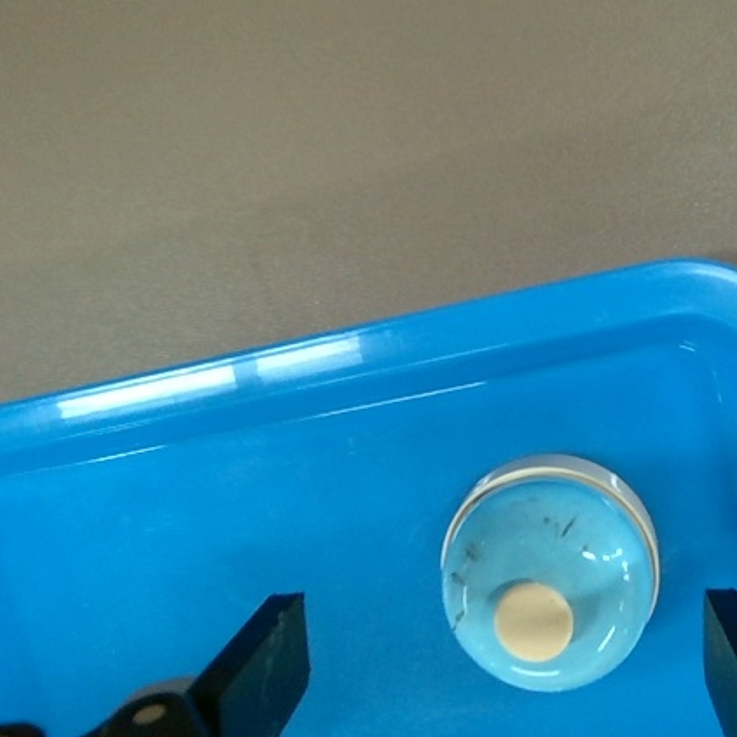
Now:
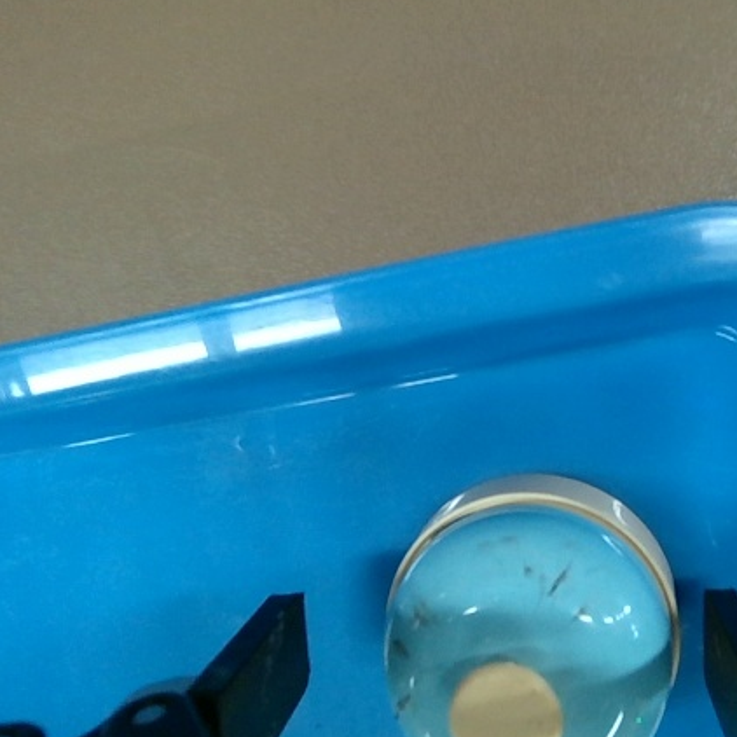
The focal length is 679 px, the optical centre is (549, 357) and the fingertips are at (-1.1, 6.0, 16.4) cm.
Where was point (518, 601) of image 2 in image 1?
[540, 541]
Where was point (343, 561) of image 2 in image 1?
[407, 520]
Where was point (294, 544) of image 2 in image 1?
[366, 510]
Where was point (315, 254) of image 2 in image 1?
[379, 291]
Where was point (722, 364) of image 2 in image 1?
[684, 369]
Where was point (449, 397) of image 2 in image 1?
[480, 399]
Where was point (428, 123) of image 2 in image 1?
[463, 193]
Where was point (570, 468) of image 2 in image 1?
[575, 449]
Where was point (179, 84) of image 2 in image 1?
[273, 165]
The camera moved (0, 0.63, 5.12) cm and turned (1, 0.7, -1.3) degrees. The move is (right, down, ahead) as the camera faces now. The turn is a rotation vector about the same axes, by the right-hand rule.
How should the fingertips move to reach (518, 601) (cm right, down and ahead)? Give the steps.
Same point in image 1: (540, 541)
Lens distortion: small
Without the rotation = (540, 541) rotated by (-1, -0.7, 1.3) degrees = (527, 553)
Disparity in y = 553 - 601 = -48 px
Pixels from centre = 553 - 357 = 196 px
Depth = (focal length · move down - pixels from centre · move ahead) / disparity = (679 · 0.63 - 196 · 5.12) / (-48) = (427.77 - 1003.52) / (-48) = -575.75 / (-48) = 12.0 cm
Right of the camera = (x - centre x) · depth / focal length = (518 - 549) · 12.0 / 679 = -0.5 cm
Down from the camera = (y - centre y) · depth / focal length = (601 - 357) · 12.0 / 679 = 4.3 cm
Offset = (right, down, depth) - fingertips = (-0.5, 4.3, 12.0) - (-1.1, 6.0, 16.4) = (0.6, -1.7, -4.4) cm
Between the fingers? no
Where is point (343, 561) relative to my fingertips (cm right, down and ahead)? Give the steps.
Same point in image 1: (407, 520)
Lens distortion: small
Without the rotation = (407, 520) rotated by (-1, -0.7, 1.3) degrees = (394, 530)
Disparity in x = 394 - 343 = 51 px
Pixels from centre = 394 - 549 = -155 px
Depth = (focal length · move right - pixels from centre · move ahead) / disparity = (679 · 0 - (-155) · 5.12) / 51 = (0 - (-793.6)) / 51 = 793.6 / 51 = 15.6 cm
Right of the camera = (x - centre x) · depth / focal length = (343 - 549) · 15.6 / 679 = -4.7 cm
Down from the camera = (y - centre y) · depth / focal length = (561 - 357) · 15.6 / 679 = 4.7 cm
Offset = (right, down, depth) - fingertips = (-4.7, 4.7, 15.6) - (-1.1, 6.0, 16.4) = (-3.6, -1.3, -0.8) cm
Between the fingers? maybe
